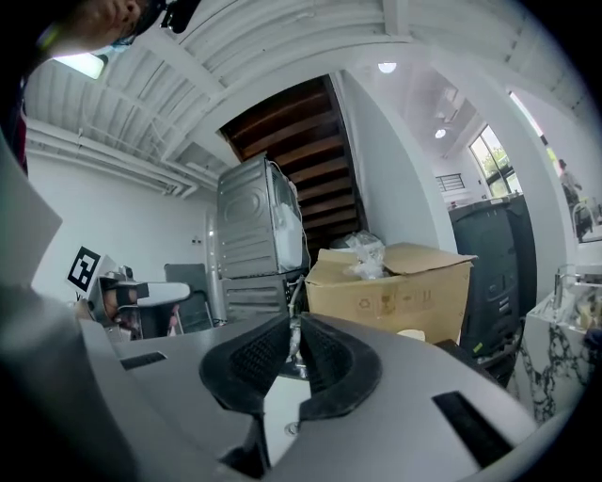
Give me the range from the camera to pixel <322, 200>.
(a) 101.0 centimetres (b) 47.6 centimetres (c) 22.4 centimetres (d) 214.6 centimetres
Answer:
(d)
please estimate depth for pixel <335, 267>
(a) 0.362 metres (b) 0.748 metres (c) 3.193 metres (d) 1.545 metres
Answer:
(b)
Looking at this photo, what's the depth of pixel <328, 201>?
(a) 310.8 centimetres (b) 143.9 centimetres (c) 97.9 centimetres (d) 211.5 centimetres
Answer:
(d)
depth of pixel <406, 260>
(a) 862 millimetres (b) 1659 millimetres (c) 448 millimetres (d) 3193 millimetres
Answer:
(c)
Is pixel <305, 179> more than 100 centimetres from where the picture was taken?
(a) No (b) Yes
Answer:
(b)
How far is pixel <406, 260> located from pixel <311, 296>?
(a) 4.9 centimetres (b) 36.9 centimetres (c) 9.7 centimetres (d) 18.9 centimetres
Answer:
(b)
